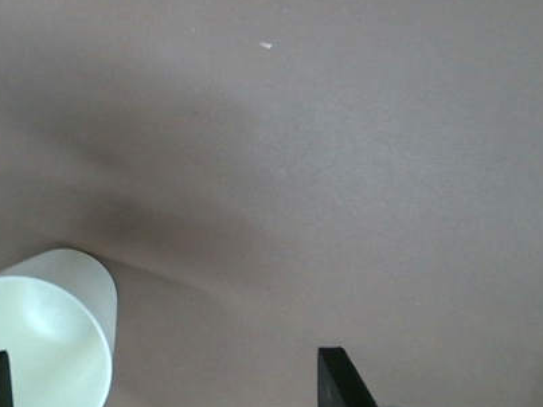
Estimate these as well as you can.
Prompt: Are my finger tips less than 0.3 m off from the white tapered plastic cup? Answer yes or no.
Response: Yes.

